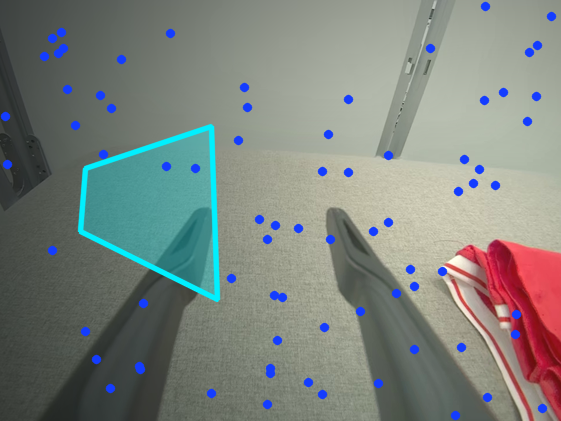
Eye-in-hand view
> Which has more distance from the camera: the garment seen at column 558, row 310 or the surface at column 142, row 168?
The surface at column 142, row 168
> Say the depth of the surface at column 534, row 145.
837 mm
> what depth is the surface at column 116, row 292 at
216 mm
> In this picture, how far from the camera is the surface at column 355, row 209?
336 mm
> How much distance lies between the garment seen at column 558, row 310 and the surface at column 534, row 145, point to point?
873 mm
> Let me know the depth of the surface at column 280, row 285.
238 mm
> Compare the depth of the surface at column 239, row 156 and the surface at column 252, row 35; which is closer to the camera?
The surface at column 239, row 156
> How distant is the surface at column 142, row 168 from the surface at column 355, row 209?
286 mm
